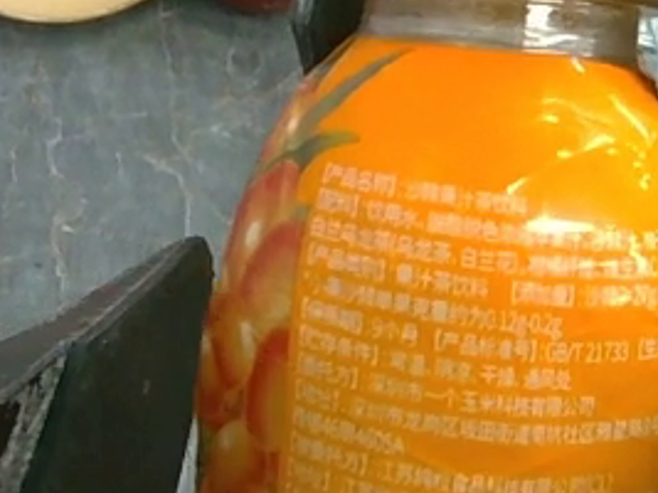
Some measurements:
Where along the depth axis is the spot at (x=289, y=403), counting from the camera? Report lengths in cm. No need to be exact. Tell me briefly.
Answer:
In camera coordinates, the spot at (x=289, y=403) has a depth of 10 centimeters.
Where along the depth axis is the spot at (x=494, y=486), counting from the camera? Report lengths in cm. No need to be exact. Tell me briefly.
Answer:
The estimated depth of the spot at (x=494, y=486) from the camera is 10 centimeters.
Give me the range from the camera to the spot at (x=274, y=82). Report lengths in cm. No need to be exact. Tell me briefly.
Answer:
The camera is separated from the spot at (x=274, y=82) by 68 centimeters.
